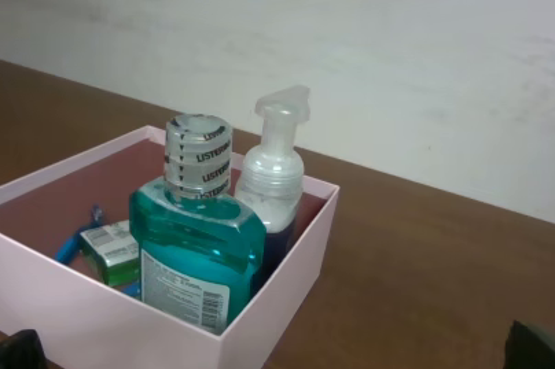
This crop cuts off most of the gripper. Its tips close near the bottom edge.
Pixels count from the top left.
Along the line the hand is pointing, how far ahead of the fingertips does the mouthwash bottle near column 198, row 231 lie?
120 mm

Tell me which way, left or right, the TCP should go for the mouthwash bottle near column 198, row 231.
Left

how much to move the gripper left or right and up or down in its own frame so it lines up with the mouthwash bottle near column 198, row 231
Left by 31 mm, down by 38 mm

